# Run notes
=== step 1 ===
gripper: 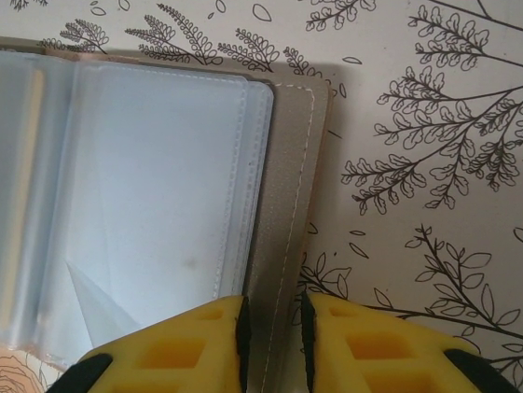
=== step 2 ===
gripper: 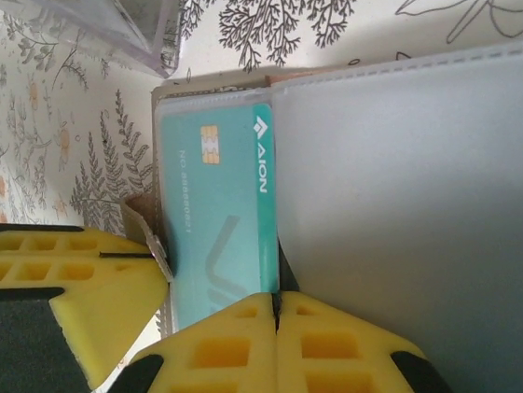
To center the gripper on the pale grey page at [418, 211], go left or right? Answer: Right.
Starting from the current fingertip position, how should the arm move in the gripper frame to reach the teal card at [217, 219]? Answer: Left by 17 mm / up by 14 mm / forward by 21 mm.
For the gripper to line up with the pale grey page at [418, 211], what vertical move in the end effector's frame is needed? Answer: Up by 35 mm.
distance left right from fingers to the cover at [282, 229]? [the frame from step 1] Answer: Right by 2 mm.
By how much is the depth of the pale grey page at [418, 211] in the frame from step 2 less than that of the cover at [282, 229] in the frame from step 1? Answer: 24 mm.
